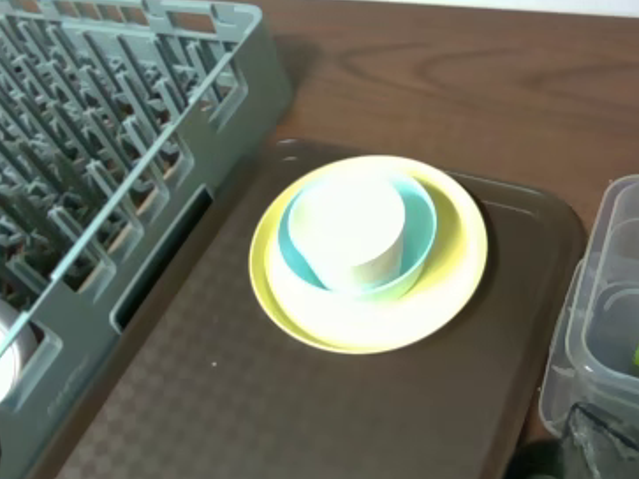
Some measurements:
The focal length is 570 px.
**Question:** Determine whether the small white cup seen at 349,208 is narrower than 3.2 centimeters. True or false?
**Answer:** false

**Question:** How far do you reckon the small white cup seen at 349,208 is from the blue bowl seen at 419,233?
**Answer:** 6.1 centimeters

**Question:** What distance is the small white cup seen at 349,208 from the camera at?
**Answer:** 38.1 centimeters

